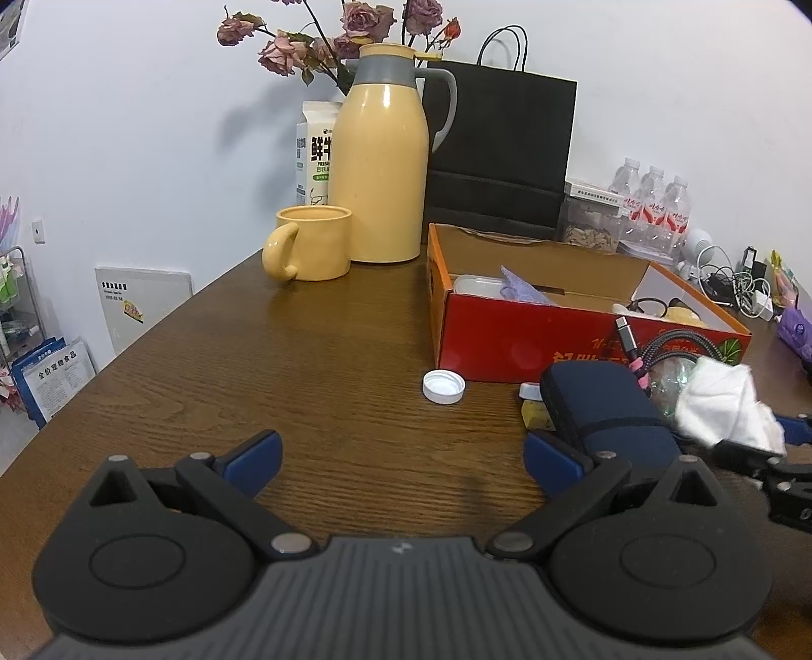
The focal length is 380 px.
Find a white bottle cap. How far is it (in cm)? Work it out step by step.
Location: (444, 386)
Edges: (423, 387), (465, 387)
Size in the image = 465 − 423 = 42 px
True size ≈ 3.0 cm
Distance = focal length × true size ÷ size in the image = 380 × 3.0 ÷ 42 = 27.1 cm
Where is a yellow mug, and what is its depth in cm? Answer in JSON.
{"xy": [308, 243], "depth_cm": 42.0}
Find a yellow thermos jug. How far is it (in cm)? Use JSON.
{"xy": [379, 159], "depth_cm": 44.7}
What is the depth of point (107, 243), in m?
0.846
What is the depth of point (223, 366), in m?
0.279
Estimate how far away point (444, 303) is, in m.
0.258
